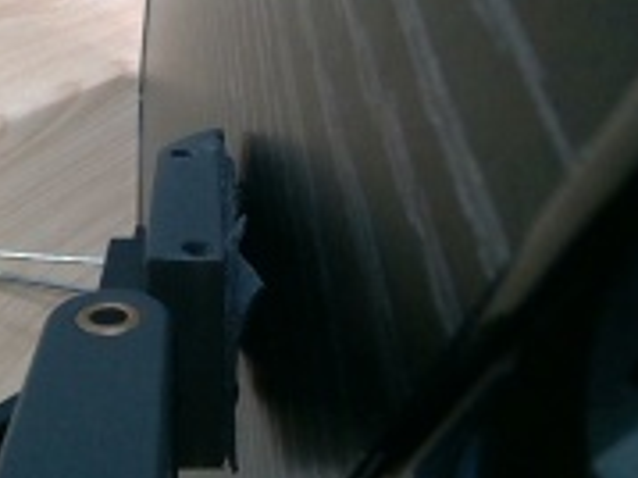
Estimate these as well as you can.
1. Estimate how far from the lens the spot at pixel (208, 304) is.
8.7 cm
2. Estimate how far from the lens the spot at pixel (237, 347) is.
9.8 cm
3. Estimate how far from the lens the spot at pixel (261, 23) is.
11.5 cm
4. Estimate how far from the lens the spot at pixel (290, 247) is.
8.8 cm
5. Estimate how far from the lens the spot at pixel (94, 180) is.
33.8 cm
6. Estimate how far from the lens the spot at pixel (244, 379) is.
10.3 cm
